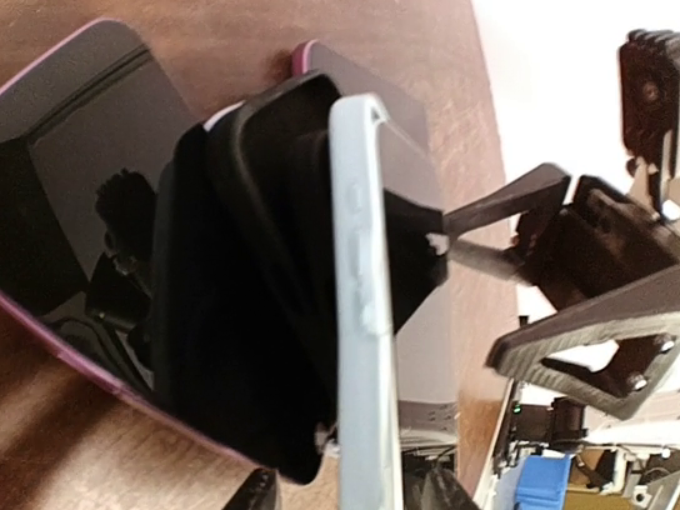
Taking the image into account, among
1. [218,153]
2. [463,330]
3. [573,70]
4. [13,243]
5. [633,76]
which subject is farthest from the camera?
[573,70]

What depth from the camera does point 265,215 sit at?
10.9 cm

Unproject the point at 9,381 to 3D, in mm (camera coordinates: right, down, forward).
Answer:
(-77, 28, 73)

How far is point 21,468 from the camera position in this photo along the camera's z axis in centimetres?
7.2

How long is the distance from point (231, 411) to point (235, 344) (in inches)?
0.74

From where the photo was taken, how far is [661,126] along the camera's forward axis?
0.116 metres

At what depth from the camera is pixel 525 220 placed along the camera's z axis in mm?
200

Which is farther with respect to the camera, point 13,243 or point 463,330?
point 463,330

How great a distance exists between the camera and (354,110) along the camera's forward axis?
105 mm

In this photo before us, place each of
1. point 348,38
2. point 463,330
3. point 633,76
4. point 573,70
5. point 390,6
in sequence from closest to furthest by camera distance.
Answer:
point 633,76, point 348,38, point 390,6, point 463,330, point 573,70

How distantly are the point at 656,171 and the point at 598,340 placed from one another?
0.238ft

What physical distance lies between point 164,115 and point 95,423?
0.081m

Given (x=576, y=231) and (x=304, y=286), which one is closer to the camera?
(x=304, y=286)

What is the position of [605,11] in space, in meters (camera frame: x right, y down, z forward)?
(0.394, -0.370, 0.473)

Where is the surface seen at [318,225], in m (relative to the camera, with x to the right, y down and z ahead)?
(-0.006, -0.008, 0.114)

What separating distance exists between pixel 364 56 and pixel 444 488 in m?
0.220

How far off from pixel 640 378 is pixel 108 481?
18.1 cm

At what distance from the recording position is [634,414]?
13.5 cm

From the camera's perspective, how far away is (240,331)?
0.113 meters

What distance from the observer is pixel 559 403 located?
0.562m

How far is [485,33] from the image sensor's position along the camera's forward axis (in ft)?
1.879

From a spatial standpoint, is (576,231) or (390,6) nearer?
(576,231)

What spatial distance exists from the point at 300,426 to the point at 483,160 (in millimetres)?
417
